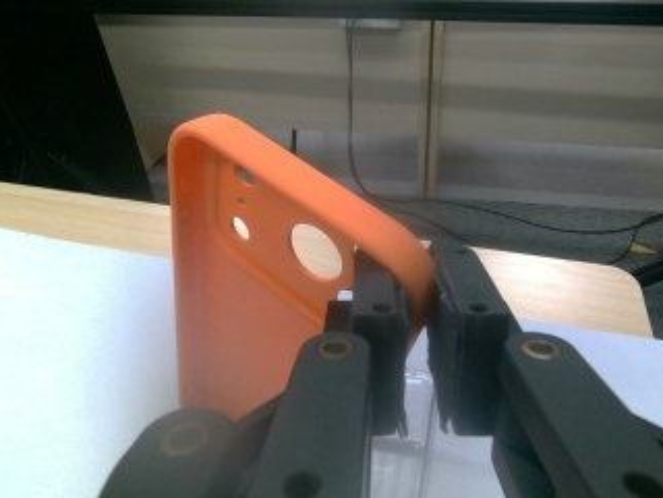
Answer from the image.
> Depth-wise, the orange phone case @ x=253, y=281 or point x=620, y=38: which comes first?
Going with the orange phone case @ x=253, y=281.
> In the actual world, the orange phone case @ x=253, y=281 is how far from point x=620, y=38? (in inches)
Around 54.7in, point to point.
> need distance point x=322, y=235 to point x=409, y=81
(in inches)
approx 41.4in
> Depth of point x=409, y=81 from the viewer? (in inches)
Depth: 53.8in.
> Is point x=539, y=243 in excess of 30in from the lens? Write 1 for yes and 0 for no.
1
> Between point x=539, y=243 and point x=117, y=148, what's the distance? (in inches)
About 53.5in apart.
